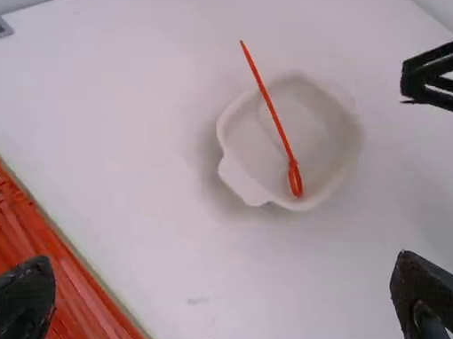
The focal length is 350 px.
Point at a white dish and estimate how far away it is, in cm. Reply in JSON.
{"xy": [322, 130], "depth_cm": 46.3}
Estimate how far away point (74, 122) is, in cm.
35.8
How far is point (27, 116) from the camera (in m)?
0.345
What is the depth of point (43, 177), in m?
0.319
